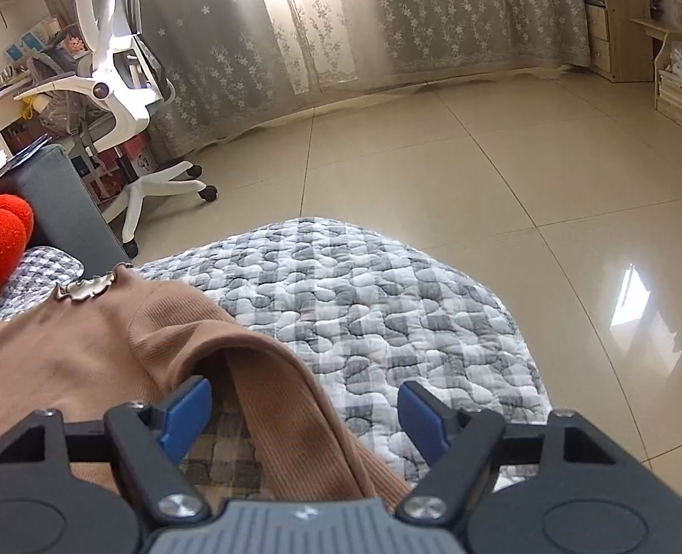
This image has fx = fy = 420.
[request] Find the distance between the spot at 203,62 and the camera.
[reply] 166.5 centimetres.
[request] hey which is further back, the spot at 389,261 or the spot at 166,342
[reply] That's the spot at 389,261.
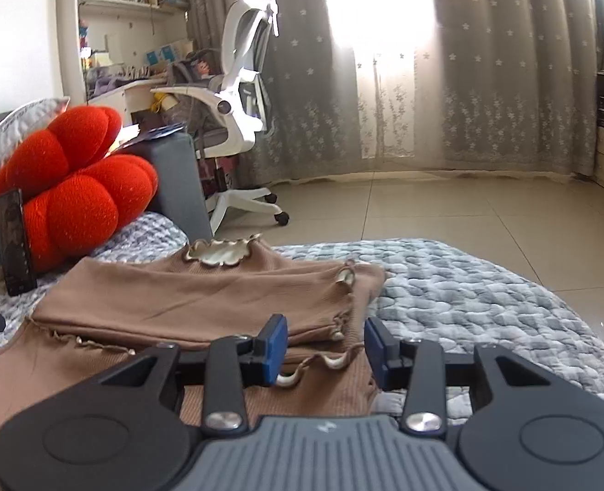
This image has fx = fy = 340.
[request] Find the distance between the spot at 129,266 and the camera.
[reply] 35.8 centimetres.
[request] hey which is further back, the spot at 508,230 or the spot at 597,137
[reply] That's the spot at 597,137.
